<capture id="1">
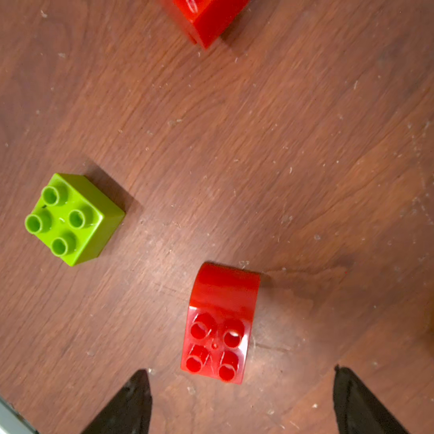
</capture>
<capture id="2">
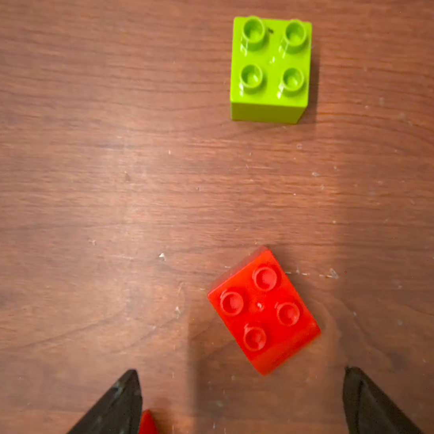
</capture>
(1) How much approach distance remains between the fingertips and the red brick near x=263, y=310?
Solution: Something like 22mm.
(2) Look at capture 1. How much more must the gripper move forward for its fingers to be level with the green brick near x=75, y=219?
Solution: About 52mm along the axis.
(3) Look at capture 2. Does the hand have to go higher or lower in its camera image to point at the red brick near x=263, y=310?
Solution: It's up.
